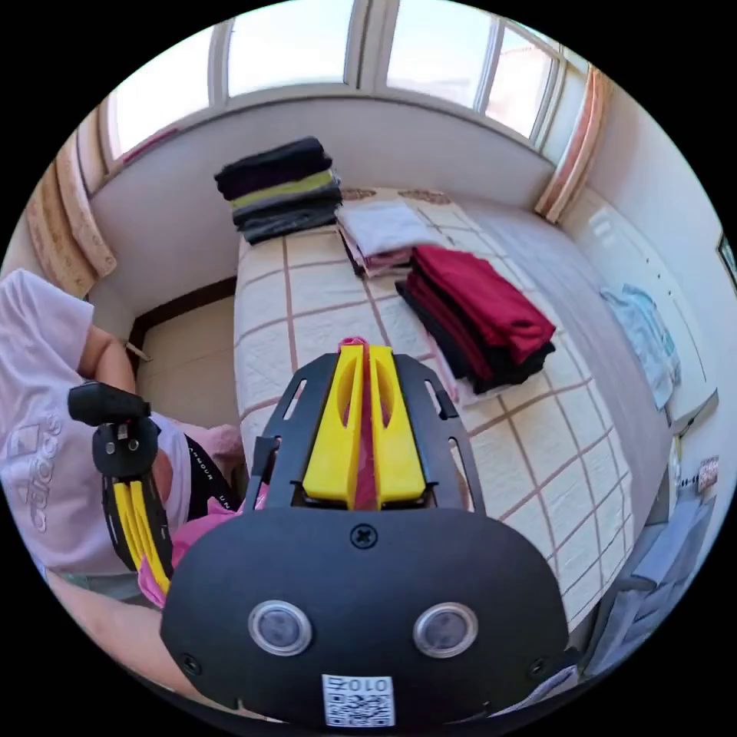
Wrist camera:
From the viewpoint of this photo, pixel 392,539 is 4.4 centimetres away.
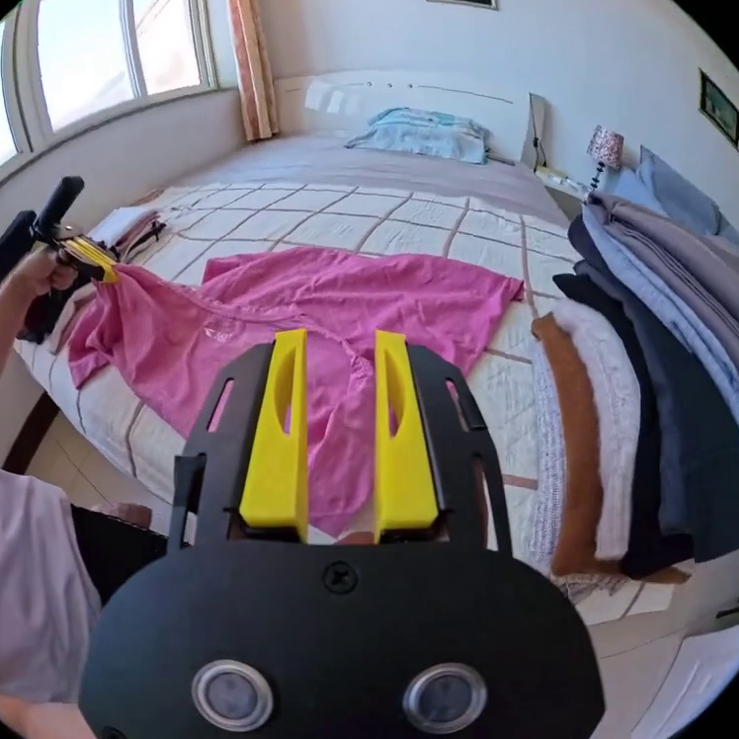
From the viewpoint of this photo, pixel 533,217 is 71.2 centimetres away.
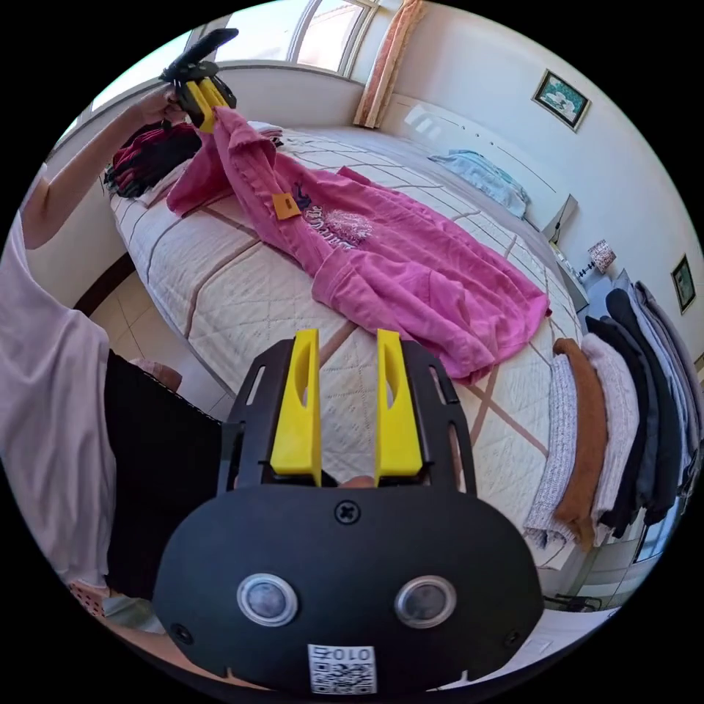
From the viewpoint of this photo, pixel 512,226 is 69.0 centimetres away.
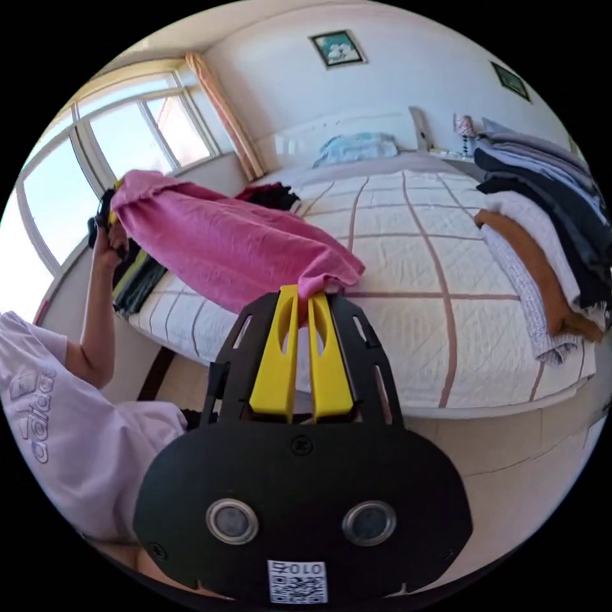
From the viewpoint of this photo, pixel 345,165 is 105.8 centimetres away.
